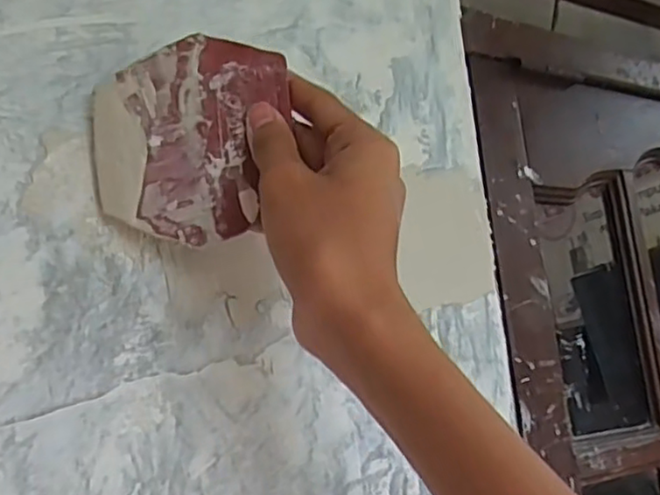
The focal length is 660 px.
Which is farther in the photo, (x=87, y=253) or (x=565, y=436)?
(x=565, y=436)

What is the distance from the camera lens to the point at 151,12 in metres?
0.350

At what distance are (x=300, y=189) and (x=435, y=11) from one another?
258 millimetres

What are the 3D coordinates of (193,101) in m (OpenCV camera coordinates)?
(-0.066, -0.071, 0.315)

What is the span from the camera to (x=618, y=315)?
56.1cm

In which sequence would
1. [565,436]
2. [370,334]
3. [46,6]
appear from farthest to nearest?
[565,436] > [46,6] > [370,334]

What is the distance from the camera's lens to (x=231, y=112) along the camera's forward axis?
31.5cm

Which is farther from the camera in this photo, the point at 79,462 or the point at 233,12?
the point at 233,12

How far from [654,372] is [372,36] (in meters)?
0.373

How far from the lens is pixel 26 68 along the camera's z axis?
0.313m

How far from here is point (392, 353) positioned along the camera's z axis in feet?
0.786

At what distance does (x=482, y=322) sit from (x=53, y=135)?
0.902ft

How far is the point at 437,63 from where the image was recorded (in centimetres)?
45.1

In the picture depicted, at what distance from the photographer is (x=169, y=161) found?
1.026ft

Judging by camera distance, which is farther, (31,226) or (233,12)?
(233,12)

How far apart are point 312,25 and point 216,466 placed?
26.2 cm

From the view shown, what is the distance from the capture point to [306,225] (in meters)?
0.253

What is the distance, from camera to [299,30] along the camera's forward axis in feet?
1.307

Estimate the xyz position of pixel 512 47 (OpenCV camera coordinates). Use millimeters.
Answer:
(153, -168, 549)

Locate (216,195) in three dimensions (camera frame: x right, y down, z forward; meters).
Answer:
(-0.054, -0.025, 0.311)

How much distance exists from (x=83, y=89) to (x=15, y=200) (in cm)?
6.6

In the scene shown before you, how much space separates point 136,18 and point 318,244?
181mm

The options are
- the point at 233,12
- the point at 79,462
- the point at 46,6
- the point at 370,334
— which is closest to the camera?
the point at 370,334
